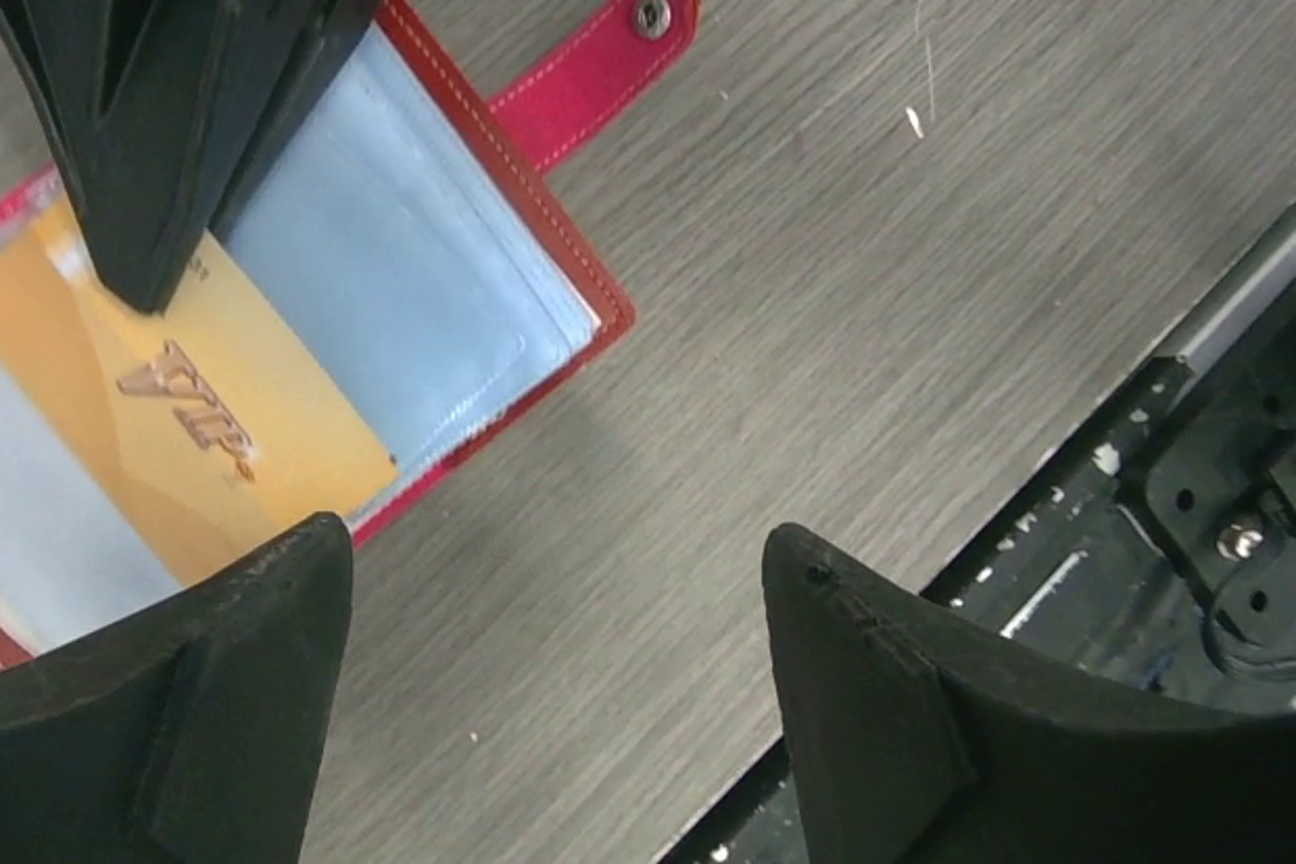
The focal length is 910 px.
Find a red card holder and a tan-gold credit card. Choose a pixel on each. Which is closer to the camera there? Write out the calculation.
Red card holder: at (522, 132), depth ≈ 21.0 cm
Tan-gold credit card: at (184, 395), depth ≈ 18.7 cm
Depths: 18.7 < 21.0
Closer: tan-gold credit card
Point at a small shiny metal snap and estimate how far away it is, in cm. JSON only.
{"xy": [652, 13], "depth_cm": 19.2}
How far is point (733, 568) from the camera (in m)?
0.230
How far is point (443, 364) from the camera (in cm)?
19.9
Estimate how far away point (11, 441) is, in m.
0.182
